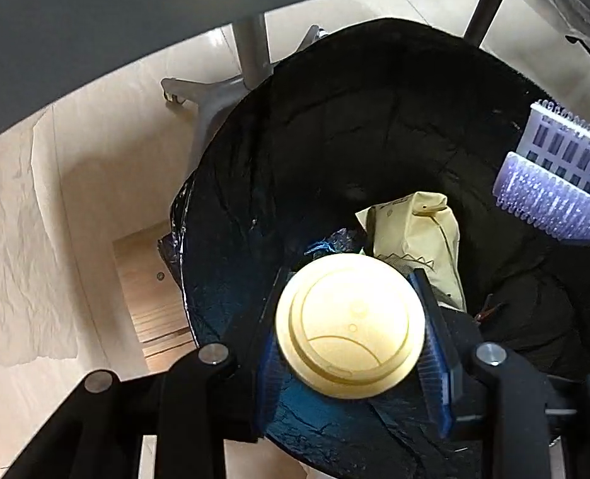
- For my depth test, please say which of the surface at (526, 355) and the surface at (48, 51) is the farther object.
- the surface at (526, 355)
- What distance separates the surface at (215, 418) from the camera?
- about 0.068 m
- please estimate depth for the surface at (260, 346)
- about 0.087 m
- Depth estimate for the surface at (194, 48), please.
- about 1.024 m
- Camera distance of the surface at (560, 338)?
- about 0.186 m
- How far does the camera sit from the surface at (246, 253)?
- about 0.233 m
